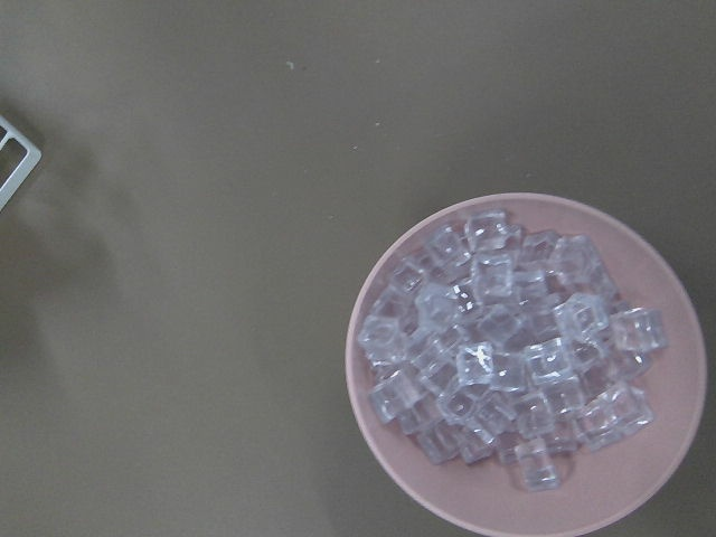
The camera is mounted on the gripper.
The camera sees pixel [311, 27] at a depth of 16.2in.
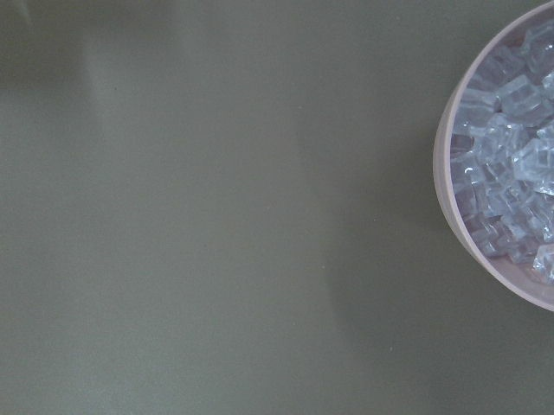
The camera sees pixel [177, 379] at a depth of 13.4in.
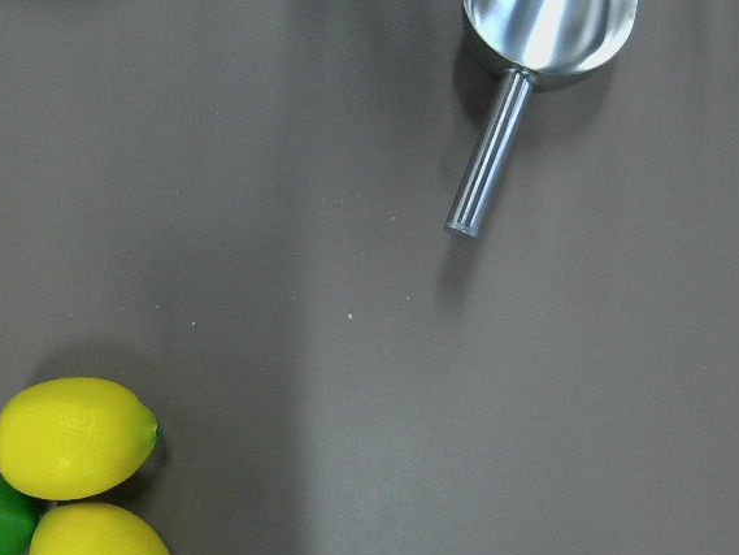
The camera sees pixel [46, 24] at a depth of 14.8in.
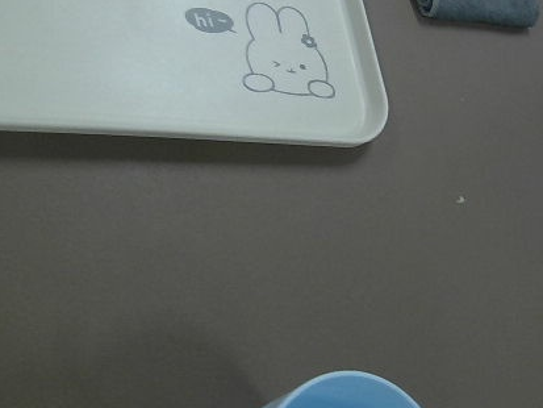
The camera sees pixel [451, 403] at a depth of 12.6in.
